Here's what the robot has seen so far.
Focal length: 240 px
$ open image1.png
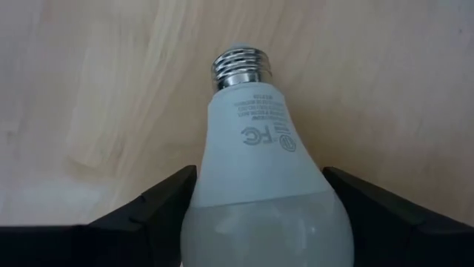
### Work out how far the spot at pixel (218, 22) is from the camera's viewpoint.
12.3 cm.

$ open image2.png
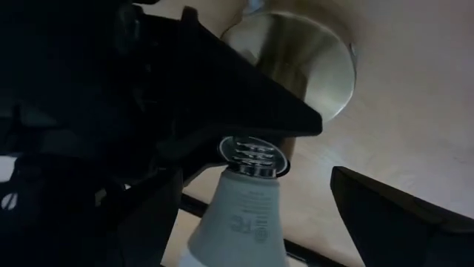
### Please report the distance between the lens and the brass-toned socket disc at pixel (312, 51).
15.3 cm.

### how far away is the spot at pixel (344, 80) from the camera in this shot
16.1 cm.

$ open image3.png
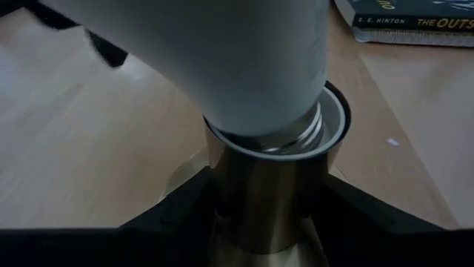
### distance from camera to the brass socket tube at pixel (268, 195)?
7.1 cm.

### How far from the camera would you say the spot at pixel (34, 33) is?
30.0 cm.

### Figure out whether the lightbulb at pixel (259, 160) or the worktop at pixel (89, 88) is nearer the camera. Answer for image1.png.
The lightbulb.

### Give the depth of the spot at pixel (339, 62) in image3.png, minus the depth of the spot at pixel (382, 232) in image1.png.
17.3 cm.

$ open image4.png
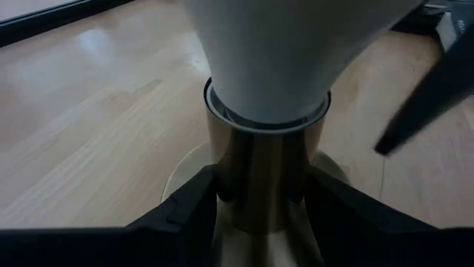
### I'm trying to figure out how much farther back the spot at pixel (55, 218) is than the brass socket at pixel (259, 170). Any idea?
5.6 cm.

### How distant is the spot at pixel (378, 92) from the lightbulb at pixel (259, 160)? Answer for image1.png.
7.0 cm.

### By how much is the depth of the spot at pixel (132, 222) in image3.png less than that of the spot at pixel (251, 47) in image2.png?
10.2 cm.

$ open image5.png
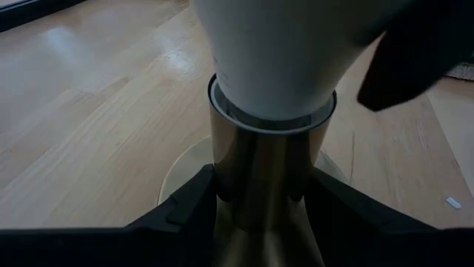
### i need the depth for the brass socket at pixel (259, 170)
7.7 cm.

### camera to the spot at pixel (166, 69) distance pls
23.8 cm.

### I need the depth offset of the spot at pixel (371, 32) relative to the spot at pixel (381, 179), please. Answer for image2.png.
-8.2 cm.

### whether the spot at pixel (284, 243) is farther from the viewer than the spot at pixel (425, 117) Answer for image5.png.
No.

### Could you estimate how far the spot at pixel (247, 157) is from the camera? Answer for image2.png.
12.3 cm.

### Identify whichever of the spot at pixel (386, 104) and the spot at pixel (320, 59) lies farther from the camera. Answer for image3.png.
The spot at pixel (386, 104).

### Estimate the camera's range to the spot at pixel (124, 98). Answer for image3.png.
20.2 cm.

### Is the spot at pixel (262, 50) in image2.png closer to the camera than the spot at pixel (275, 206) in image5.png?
No.

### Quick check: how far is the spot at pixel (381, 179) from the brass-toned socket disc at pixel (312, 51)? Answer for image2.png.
14.9 cm.

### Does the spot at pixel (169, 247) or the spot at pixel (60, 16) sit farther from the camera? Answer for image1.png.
The spot at pixel (60, 16).

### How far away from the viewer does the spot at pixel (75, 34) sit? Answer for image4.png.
31.5 cm.

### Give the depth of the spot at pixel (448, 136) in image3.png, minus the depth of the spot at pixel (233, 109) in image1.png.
8.3 cm.

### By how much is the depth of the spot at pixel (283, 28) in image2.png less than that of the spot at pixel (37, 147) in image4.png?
2.2 cm.

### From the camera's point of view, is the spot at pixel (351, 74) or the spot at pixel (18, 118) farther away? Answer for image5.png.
The spot at pixel (351, 74).

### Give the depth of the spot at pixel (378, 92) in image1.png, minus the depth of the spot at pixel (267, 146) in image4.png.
3.4 cm.

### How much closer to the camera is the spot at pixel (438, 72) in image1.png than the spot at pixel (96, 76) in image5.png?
12.8 cm.

